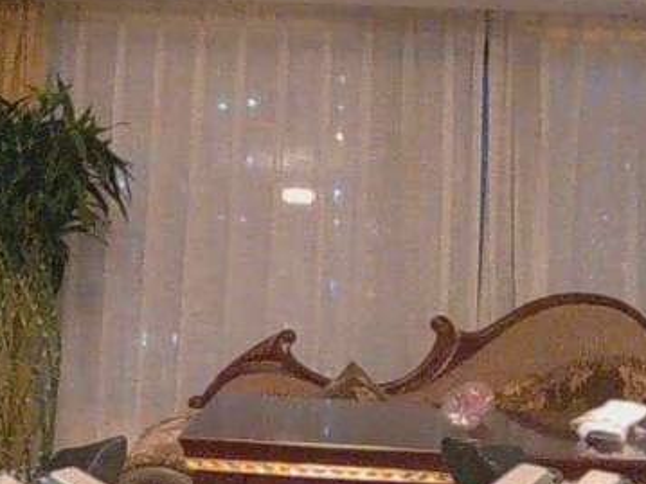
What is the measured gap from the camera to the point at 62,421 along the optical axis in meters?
3.118

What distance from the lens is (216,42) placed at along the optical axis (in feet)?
11.077

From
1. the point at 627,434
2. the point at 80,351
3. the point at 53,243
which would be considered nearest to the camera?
the point at 627,434

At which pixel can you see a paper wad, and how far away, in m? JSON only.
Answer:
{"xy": [610, 420], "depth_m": 1.139}

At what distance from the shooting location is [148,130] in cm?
331.0

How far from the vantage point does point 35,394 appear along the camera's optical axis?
257.9 cm

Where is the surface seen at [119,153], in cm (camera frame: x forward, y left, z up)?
(325.5, 94.6, 40.9)

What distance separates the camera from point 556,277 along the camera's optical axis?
11.076ft

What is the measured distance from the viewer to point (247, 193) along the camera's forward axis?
330.7 cm

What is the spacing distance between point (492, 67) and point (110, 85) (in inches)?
70.68

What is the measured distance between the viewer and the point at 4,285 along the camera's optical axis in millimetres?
2414

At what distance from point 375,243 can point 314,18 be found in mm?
1097

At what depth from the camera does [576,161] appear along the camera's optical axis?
3.447 m

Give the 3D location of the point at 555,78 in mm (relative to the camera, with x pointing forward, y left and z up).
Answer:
(3488, -1071, 758)

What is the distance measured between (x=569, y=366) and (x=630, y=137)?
148.7 cm

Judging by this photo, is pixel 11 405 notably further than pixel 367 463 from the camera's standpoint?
Yes

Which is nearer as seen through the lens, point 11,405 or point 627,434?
point 627,434

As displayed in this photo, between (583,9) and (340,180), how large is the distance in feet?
4.139
